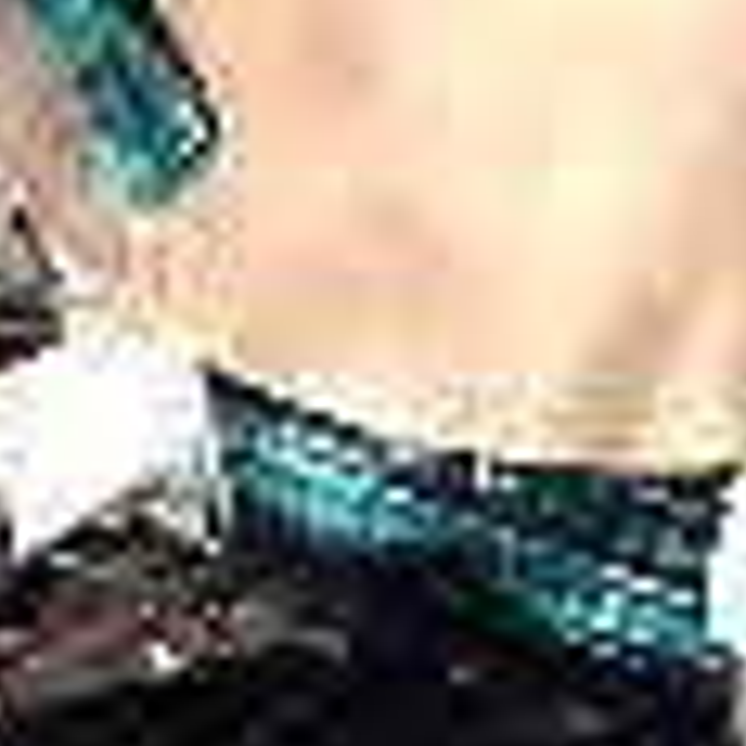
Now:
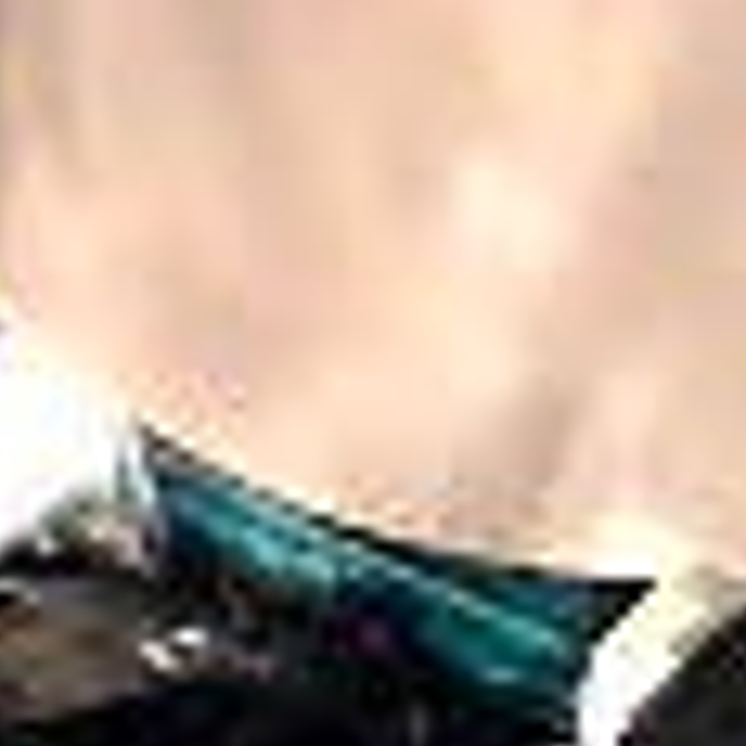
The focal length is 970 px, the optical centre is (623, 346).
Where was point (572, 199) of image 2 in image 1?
[680, 131]
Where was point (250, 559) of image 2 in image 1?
[312, 525]
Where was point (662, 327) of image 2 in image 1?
out of view
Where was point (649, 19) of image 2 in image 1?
out of view
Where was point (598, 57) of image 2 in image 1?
[705, 12]
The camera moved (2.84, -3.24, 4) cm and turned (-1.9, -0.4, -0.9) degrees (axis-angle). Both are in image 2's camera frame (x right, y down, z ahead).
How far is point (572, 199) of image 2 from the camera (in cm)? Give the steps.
Same point in image 1: (680, 131)
Lens distortion: small
Without the rotation = (680, 131) rotated by (1.9, 0.4, 0.9) degrees = (691, 98)
Disparity in x = 691 - 572 = 119 px
Pixels from centre = 691 - 623 = 68 px
Depth = (focal length × move right - pixels from centre × move ahead) / disparity = (970 × 2.84 - 68 × 4) / 119 = (2754.8 - 272) / 119 = 2482.8 / 119 = 20.9 cm
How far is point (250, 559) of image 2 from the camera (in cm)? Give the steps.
Same point in image 1: (312, 525)
Lens distortion: too large to triangulate
Estimated depth ≈ 48.0 cm
